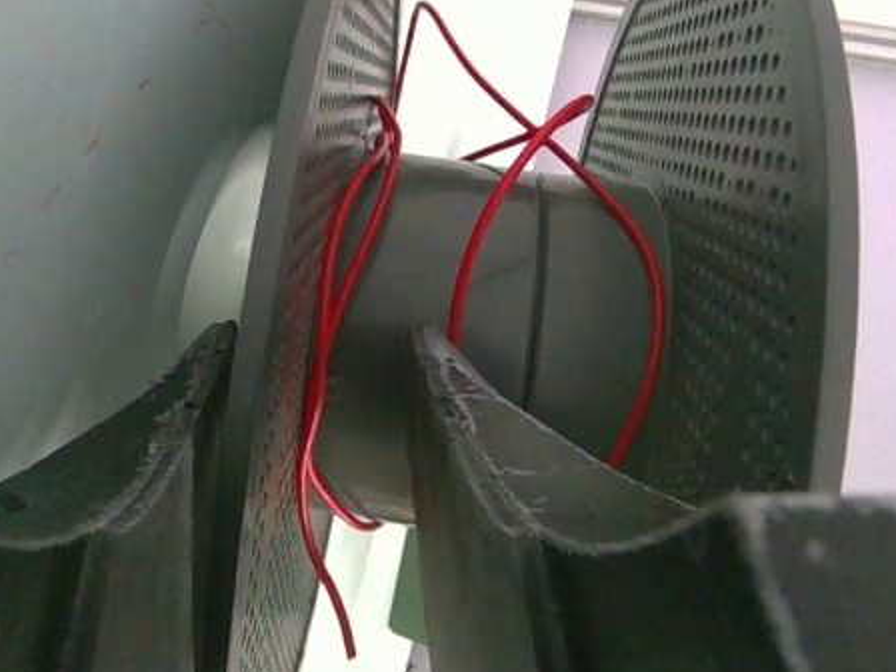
hand lateral shift for the dark grey perforated spool at pixel (725,105): 0.07 m to the right
TCP advance needed to reach the dark grey perforated spool at pixel (725,105): 0.03 m
